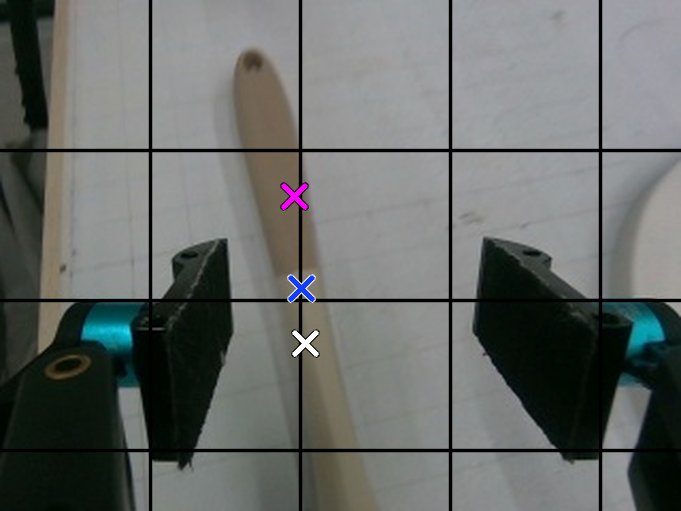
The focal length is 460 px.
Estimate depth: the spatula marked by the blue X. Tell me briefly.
About 0.17 meters from the camera.
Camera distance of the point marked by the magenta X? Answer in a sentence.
The depth is 0.18 meters.
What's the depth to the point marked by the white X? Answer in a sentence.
I'd say 0.16 meters.
